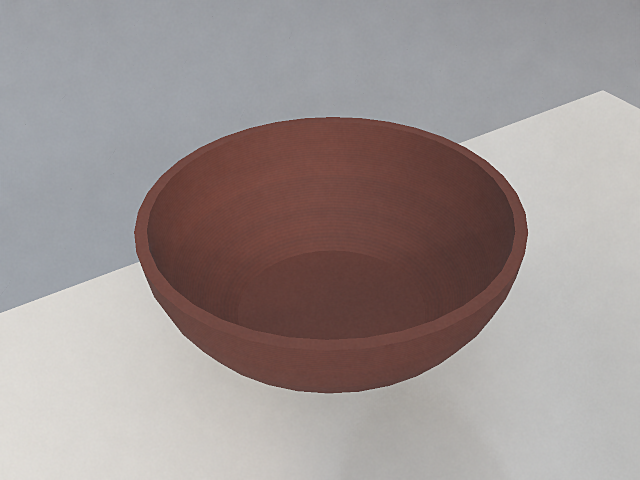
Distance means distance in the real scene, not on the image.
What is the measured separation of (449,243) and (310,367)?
0.073m

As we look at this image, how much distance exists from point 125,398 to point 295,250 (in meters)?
0.066

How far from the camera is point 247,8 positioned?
7.246ft

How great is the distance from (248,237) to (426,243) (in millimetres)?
50

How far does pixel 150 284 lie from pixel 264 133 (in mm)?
68

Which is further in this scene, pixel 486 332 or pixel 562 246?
pixel 562 246

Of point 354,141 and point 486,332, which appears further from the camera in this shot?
point 354,141

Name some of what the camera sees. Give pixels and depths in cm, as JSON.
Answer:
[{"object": "bowl", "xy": [331, 250], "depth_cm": 24.4}]

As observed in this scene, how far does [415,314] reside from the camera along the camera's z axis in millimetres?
222

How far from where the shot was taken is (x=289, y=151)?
0.243 metres

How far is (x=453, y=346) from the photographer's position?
18.1 cm

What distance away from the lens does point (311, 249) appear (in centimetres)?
24.4

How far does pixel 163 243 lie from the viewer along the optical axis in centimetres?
21.3

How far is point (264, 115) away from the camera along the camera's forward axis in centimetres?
175.1

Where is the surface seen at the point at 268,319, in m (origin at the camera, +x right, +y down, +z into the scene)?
(-0.014, 0.021, 0.221)

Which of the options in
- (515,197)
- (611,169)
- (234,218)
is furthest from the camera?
(611,169)

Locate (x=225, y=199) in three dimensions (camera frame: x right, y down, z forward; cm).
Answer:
(-2.7, -1.1, 23.7)

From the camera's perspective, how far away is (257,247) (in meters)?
0.240
